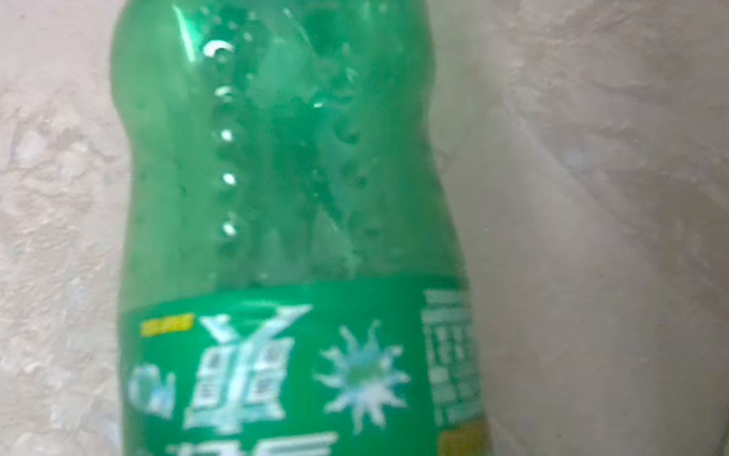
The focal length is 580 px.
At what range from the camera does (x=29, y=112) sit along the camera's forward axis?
0.452 ft

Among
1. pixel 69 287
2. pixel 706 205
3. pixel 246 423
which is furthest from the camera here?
pixel 706 205

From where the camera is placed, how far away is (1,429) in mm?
123

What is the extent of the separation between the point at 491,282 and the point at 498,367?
18 mm

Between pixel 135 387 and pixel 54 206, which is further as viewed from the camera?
pixel 54 206

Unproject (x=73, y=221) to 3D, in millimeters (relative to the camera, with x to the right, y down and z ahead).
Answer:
(-71, -1, 134)

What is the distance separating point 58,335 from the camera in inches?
5.04

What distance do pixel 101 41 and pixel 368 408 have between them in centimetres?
11.8

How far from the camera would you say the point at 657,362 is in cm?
14.3

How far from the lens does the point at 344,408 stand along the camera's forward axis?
0.075 m

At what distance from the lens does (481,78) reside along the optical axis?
0.153 m

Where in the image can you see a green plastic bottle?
(293,238)

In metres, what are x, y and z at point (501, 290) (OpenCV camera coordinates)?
(0.031, 0.014, 0.142)

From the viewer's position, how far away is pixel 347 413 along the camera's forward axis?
7.6 centimetres

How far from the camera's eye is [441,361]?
0.278ft

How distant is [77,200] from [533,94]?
0.117 m

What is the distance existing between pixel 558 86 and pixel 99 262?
4.81 inches
